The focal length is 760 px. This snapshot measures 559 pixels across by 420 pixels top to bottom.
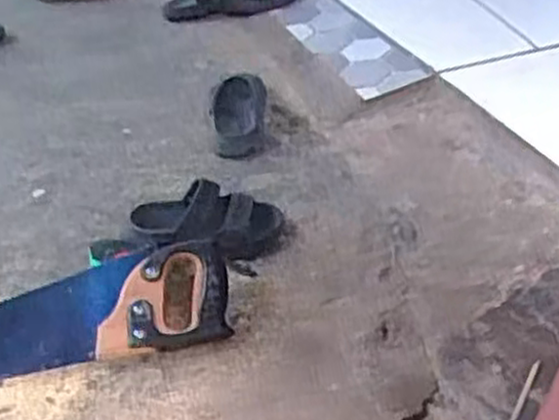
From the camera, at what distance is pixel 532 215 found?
0.91 meters

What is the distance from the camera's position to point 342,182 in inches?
39.83

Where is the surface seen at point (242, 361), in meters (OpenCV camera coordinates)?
(-0.038, 0.154, 0.761)

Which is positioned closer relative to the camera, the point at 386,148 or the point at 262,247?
the point at 262,247

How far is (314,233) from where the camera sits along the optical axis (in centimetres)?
92.4

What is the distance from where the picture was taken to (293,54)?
4.126 ft

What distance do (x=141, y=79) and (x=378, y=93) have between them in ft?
1.29

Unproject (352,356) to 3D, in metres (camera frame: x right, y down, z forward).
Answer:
(0.074, 0.148, 0.759)

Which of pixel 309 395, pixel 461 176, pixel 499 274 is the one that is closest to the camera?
pixel 309 395

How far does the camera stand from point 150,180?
1.04 meters

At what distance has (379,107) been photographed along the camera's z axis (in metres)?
1.13

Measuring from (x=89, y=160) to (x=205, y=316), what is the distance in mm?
398

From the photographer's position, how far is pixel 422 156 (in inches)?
40.45

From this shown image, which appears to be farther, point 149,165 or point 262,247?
point 149,165

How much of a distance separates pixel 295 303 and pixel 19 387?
29.4cm

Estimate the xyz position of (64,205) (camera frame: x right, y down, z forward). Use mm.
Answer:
(-279, -5, 986)

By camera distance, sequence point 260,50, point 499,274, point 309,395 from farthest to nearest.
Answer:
point 260,50, point 499,274, point 309,395

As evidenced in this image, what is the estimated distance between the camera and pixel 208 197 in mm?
895

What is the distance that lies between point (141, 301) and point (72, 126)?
0.46 m

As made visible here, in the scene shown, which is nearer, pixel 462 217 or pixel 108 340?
pixel 108 340

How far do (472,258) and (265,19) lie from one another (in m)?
0.67

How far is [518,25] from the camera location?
1249 mm

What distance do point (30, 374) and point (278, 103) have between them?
1.883 feet
